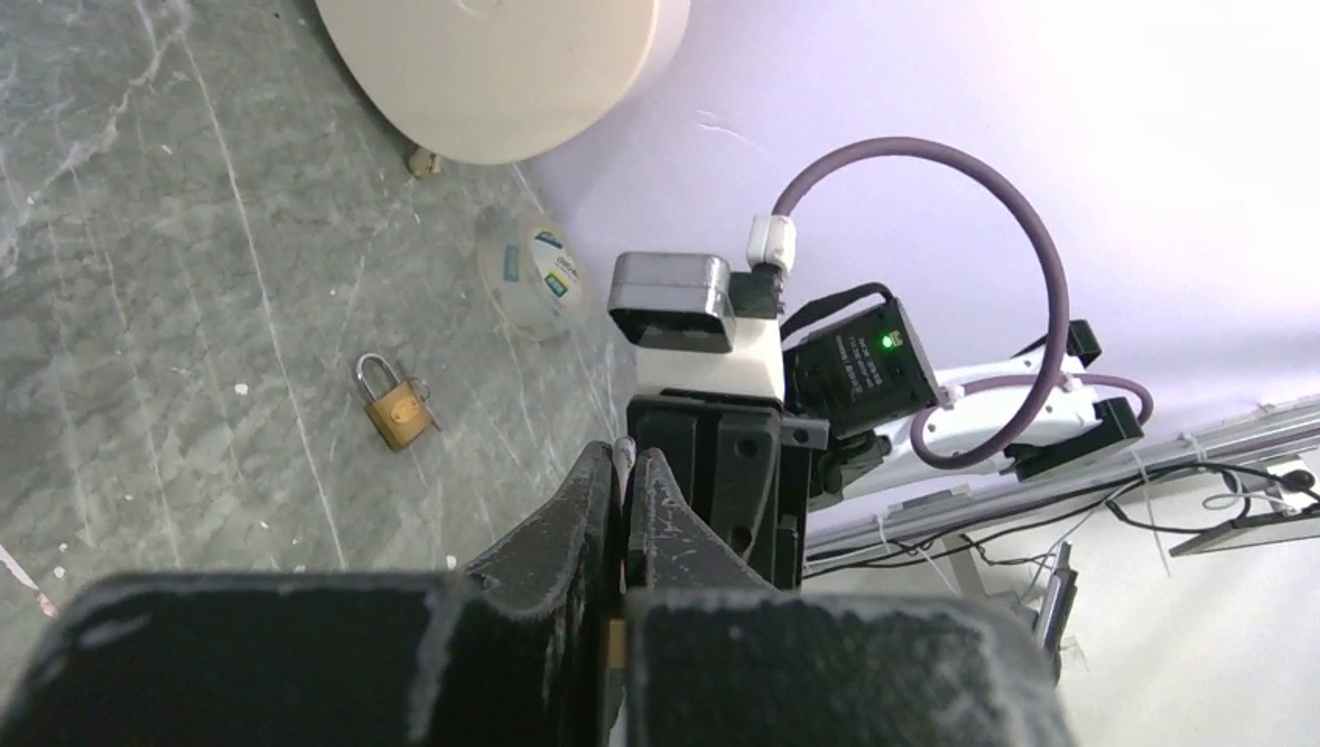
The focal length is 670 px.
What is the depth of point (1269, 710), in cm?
110.7
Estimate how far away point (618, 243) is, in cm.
82.1
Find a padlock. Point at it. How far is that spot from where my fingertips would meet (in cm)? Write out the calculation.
Where the fingertips would meet: pixel (630, 456), depth ≈ 14.9 cm
Padlock: pixel (396, 411), depth ≈ 40.6 cm
Forward = object depth - fingertip depth = 40.6 - 14.9 = 25.7 cm
Right of the fingertips ≈ -15.3 cm
Down from the fingertips ≈ 0.3 cm
Distance = sqrt(forward^2 + right^2 + down^2) = sqrt(25.7^2 + (-15.3)^2 + 0.3^2) = 29.9 cm
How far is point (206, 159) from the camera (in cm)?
36.0
